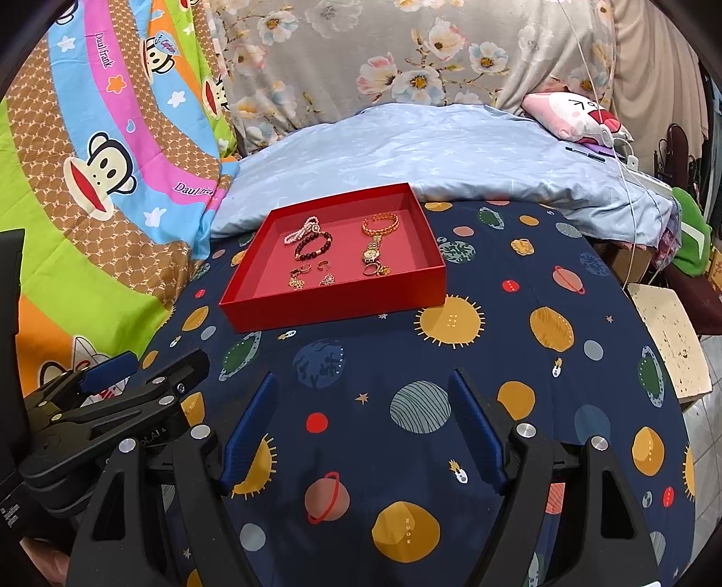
Between the spot at <145, 410> and the spot at <301, 142>, the object deeper in the scene is the spot at <301, 142>.
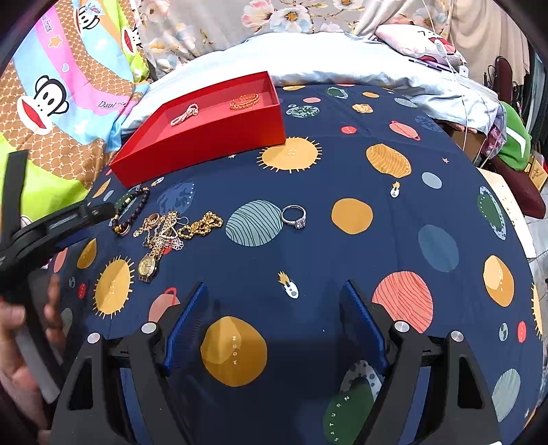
Between the spot at <430, 106> and the spot at <375, 354>, the object deeper in the scene is the spot at <430, 106>.
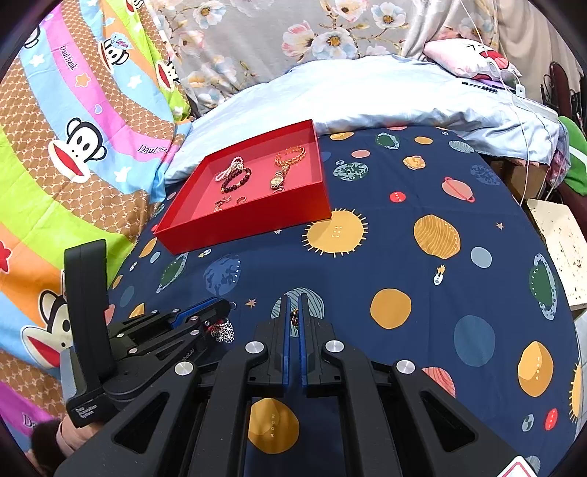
Between the spot at <142, 334> and the spot at <110, 277>, the object deeper in the scene is the spot at <110, 277>.
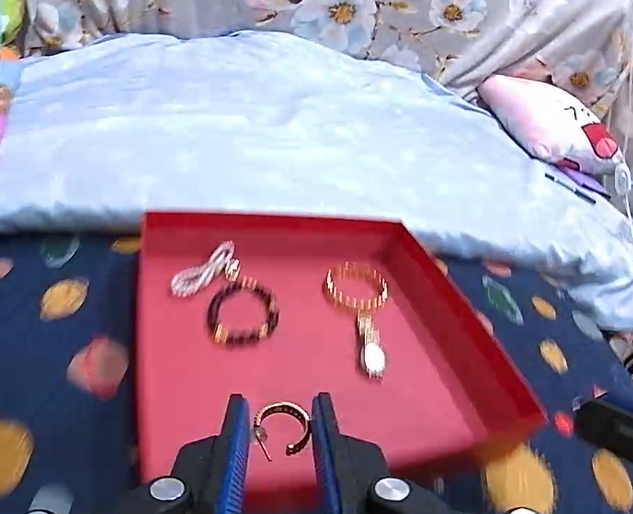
Between the spot at <512, 296> and the spot at <240, 127>, the object deeper in the scene is the spot at <240, 127>.
